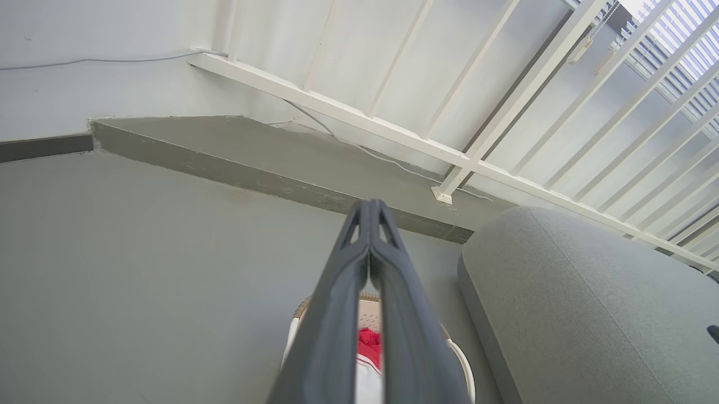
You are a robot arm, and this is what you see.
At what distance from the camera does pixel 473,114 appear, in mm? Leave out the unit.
976
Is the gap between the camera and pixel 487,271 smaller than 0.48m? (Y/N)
N.
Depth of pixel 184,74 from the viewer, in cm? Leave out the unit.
61.3
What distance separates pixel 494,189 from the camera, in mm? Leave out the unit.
1162
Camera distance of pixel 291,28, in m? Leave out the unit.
0.734
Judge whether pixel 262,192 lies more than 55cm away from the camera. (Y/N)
Y.
